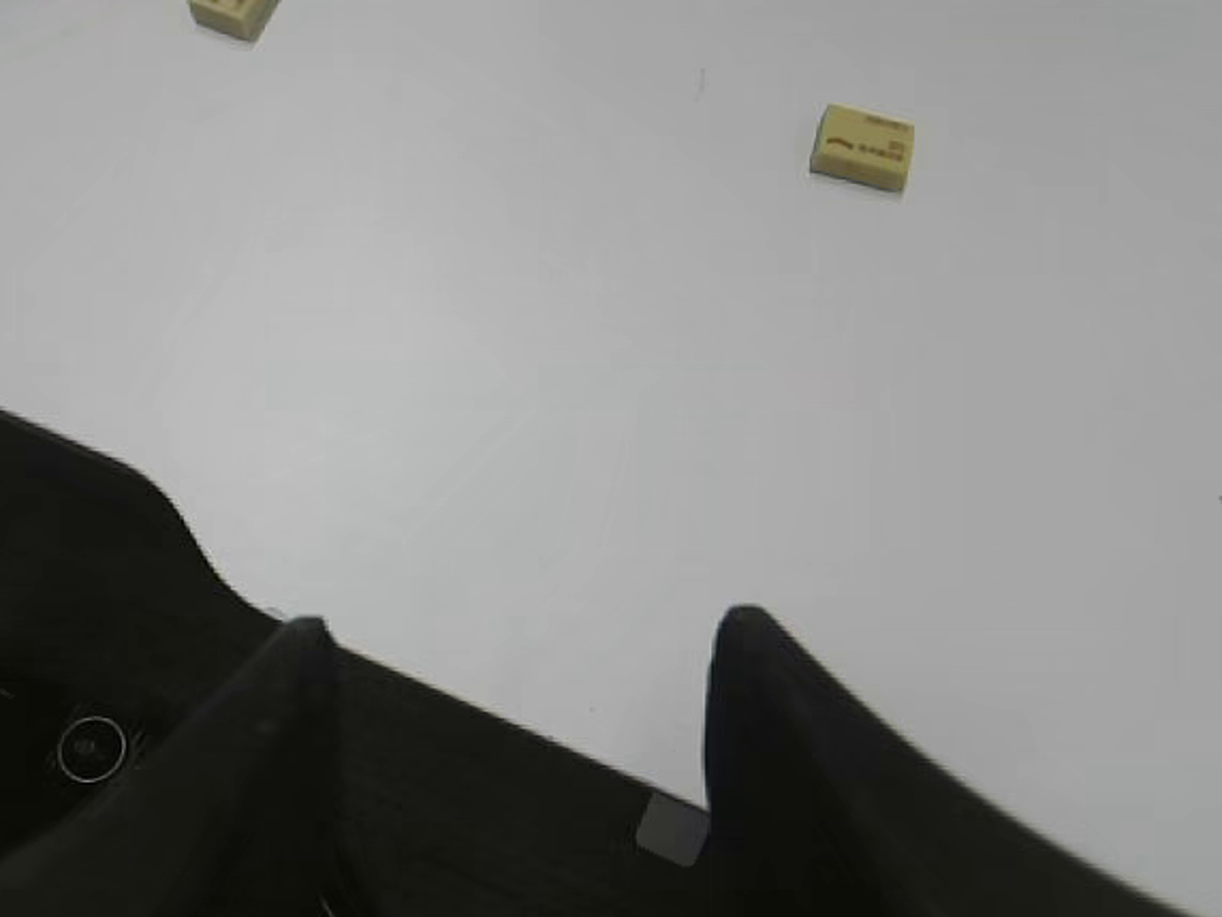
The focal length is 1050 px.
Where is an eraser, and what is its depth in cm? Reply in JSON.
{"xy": [864, 148], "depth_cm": 36.0}
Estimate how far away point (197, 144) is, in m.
0.357
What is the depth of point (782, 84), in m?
0.380
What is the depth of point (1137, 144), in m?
0.381
